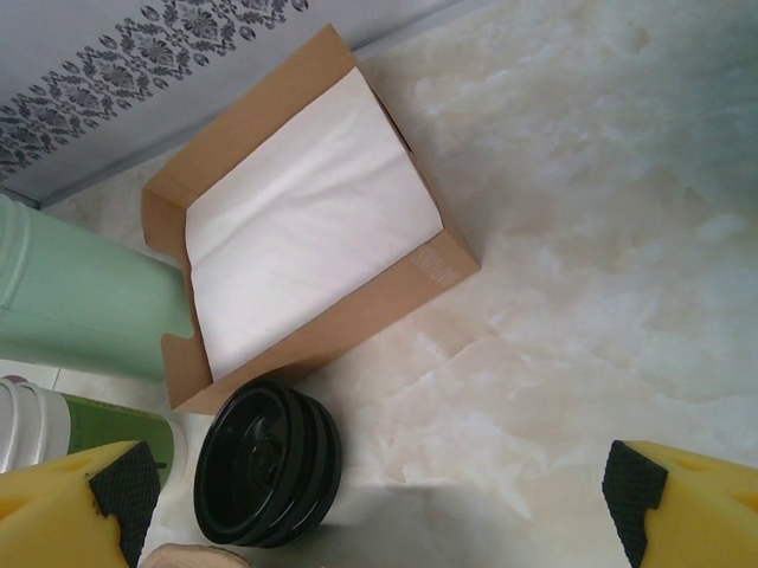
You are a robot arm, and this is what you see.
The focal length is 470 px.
Operator: The lid at (x=14, y=215) closer than 21 in to the fingertips?
A. Yes B. No
Robot: A
Operator: Sideways adjustment for the cardboard box at (x=443, y=260)?
A. left by 1.4 in B. right by 1.4 in
Robot: B
Operator: Measured only along the gripper's pointing direction, how far away from the fingertips is the cardboard box at (x=443, y=260)?
A. 6.6 in B. 4.3 in C. 2.8 in
Robot: A
